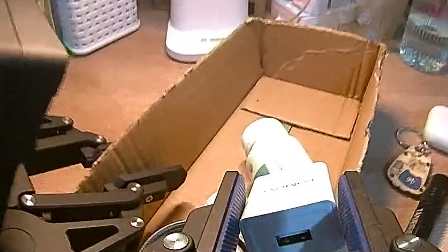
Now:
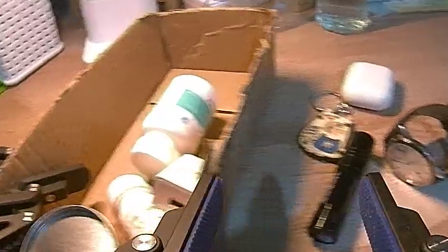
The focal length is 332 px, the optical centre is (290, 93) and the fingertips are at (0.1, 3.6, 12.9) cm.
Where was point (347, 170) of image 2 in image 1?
[429, 208]
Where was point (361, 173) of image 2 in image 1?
[440, 212]
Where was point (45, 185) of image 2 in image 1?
[144, 185]
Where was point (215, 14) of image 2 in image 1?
[324, 35]
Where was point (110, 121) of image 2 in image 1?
[205, 122]
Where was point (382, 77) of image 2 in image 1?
out of view
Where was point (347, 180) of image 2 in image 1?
[429, 217]
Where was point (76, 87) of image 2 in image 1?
[182, 84]
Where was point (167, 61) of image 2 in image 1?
[261, 68]
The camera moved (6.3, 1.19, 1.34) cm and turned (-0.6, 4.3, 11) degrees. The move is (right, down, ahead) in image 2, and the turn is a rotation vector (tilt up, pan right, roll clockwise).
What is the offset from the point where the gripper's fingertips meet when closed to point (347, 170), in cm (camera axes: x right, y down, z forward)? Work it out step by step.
In image 1: (429, 208)
Lens distortion: too large to triangulate
Estimated depth ≈ 21.4 cm
Right of the camera ≈ 3.8 cm
Down from the camera ≈ 5.2 cm
From the fingertips = (right, down, depth) - fingertips = (3.8, 5.2, 21.4) - (0.1, 3.6, 12.9) = (3.7, 1.6, 8.5) cm
Would the fingertips close on that exact spot? no
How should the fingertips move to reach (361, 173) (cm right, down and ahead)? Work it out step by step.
In image 1: (440, 212)
Lens distortion: too large to triangulate
Estimated depth ≈ 21.6 cm
Right of the camera ≈ 4.8 cm
Down from the camera ≈ 5.5 cm
From the fingertips = (right, down, depth) - fingertips = (4.8, 5.5, 21.6) - (0.1, 3.6, 12.9) = (4.7, 1.9, 8.7) cm
Would the fingertips close on that exact spot? no
